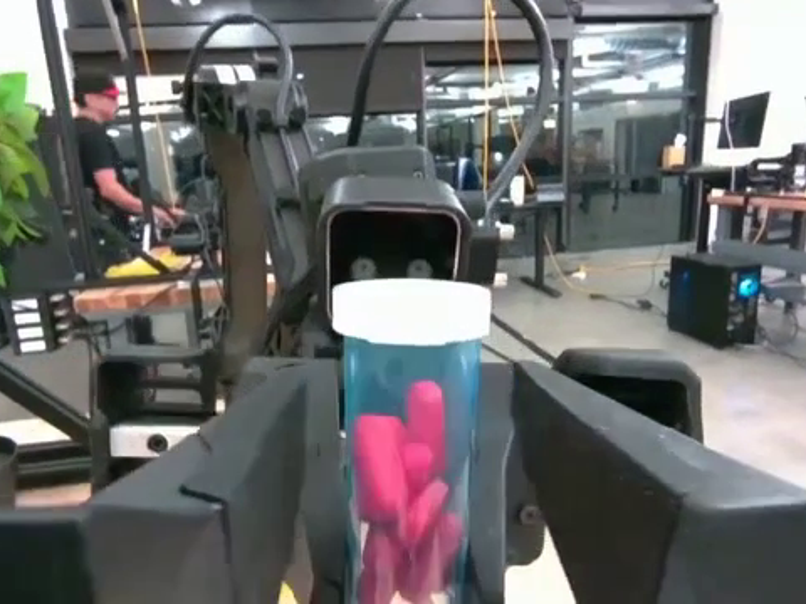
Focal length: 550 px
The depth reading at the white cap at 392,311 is 89 mm.
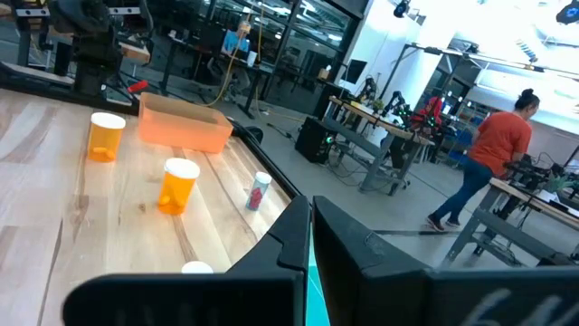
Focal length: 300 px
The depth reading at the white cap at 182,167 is 391 mm.
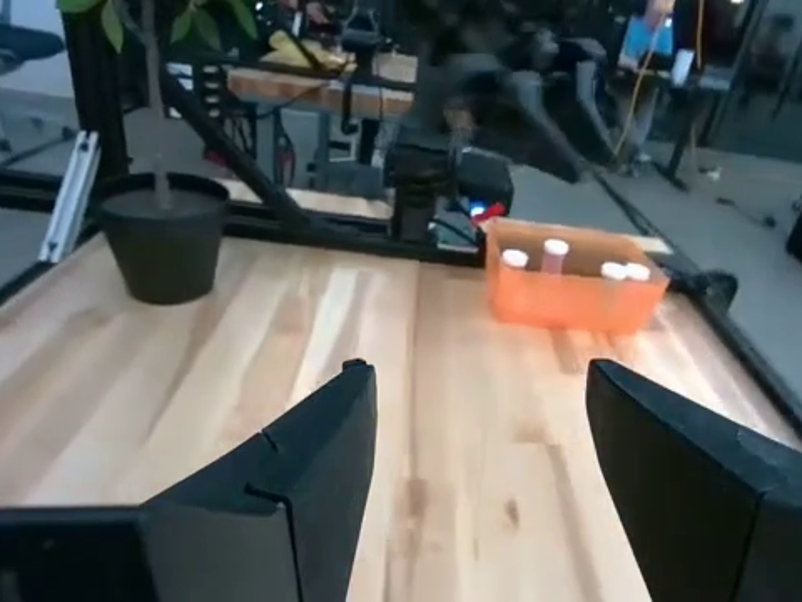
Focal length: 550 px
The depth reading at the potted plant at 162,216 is 461 mm.
